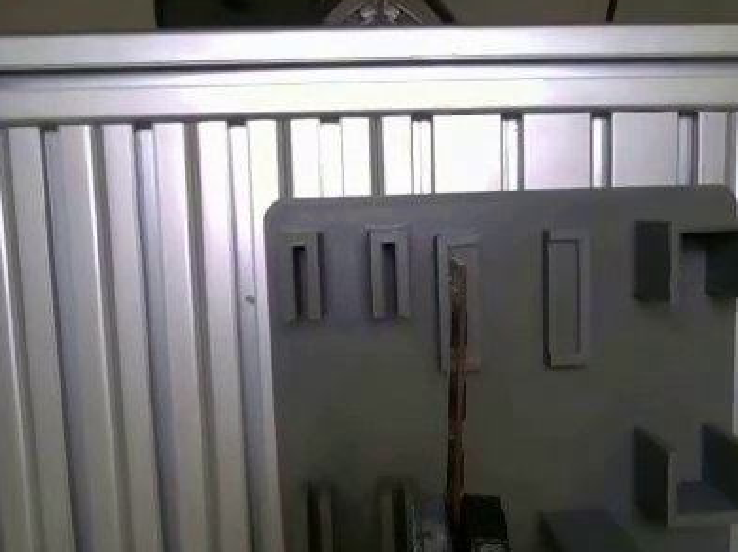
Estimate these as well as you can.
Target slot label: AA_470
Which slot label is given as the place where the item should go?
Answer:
AA_470
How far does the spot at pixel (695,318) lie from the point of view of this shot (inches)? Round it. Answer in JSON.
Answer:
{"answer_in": 13}
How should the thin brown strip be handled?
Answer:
Grip it gently by its sides and avoid bending it.
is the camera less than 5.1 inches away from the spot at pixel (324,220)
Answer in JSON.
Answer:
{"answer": false}
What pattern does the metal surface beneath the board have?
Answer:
It has long parallel grooves running across it.
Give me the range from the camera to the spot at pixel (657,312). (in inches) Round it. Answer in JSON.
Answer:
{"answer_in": 13}
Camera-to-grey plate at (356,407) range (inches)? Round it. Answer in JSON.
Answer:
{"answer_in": 13}
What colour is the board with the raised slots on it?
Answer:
Dark grey
